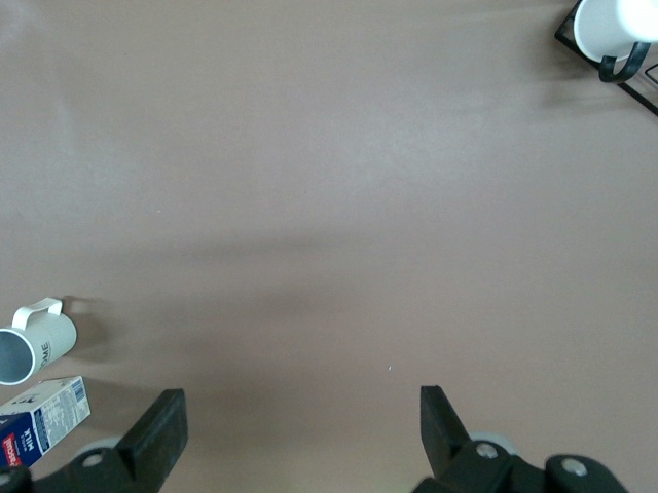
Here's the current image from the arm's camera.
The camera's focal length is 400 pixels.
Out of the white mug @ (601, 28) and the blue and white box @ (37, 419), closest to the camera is the white mug.
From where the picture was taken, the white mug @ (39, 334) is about 22.2 inches away.
